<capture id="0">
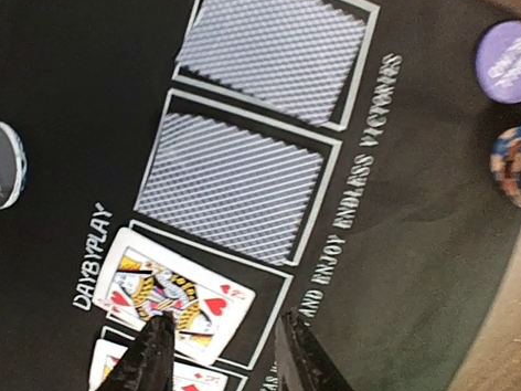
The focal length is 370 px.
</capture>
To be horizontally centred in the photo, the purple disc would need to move left.
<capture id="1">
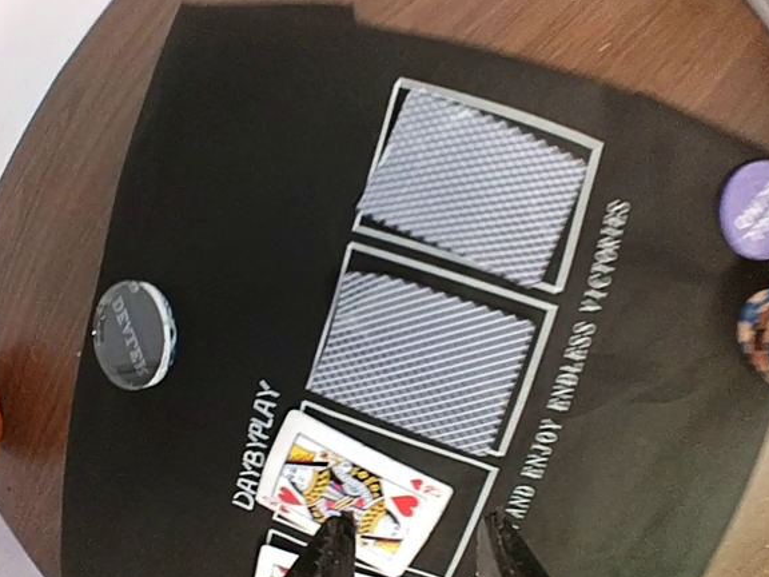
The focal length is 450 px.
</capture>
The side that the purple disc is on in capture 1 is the right.
